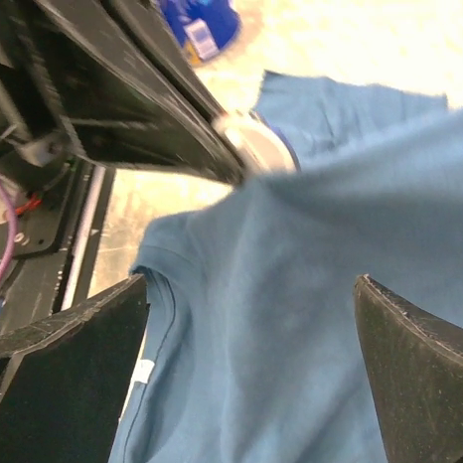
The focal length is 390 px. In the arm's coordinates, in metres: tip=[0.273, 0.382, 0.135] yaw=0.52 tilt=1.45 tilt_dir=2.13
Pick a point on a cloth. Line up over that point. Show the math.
Cloth: at (265, 404)
Going straight down, the gripper lands at: (304, 352)
Offset right in the image ≈ -0.023 m
Offset up in the image ≈ -0.027 m
Image right, in the arm's axes = (cos(yaw), sin(yaw)) = (cos(0.52), sin(0.52)) = (0.868, 0.497)
Image up, in the arm's axes = (-sin(yaw), cos(yaw)) = (-0.497, 0.868)
Move = offset right × image right + offset up × image up = -0.023 × (0.868, 0.497) + (-0.027) × (-0.497, 0.868) = (-0.007, -0.035) m
Goal = tip + move = (0.273, 0.382) + (-0.007, -0.035) = (0.266, 0.347) m
Length of the move = √((-0.007)² + (-0.035)²) = 0.036 m
Lined up before the move (within 0.02 m)? 0.036 ≥ 0.02, so no
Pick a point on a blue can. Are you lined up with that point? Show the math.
Blue can: at (203, 25)
Going straight down, the gripper lands at: (304, 352)
Offset right in the image ≈ -0.090 m
Offset up in the image ≈ 0.357 m
Image right, in the arm's axes = (cos(yaw), sin(yaw)) = (cos(0.52), sin(0.52)) = (0.868, 0.497)
Image up, in the arm's axes = (-sin(yaw), cos(yaw)) = (-0.497, 0.868)
Move = offset right × image right + offset up × image up = -0.090 × (0.868, 0.497) + 0.357 × (-0.497, 0.868) = (-0.256, 0.265) m
Goal = tip + move = (0.273, 0.382) + (-0.256, 0.265) = (0.017, 0.647) m
Length of the move = √((-0.256)² + 0.265²) = 0.368 m
Lined up (within 0.02 m)? 0.368 ≥ 0.02, so no
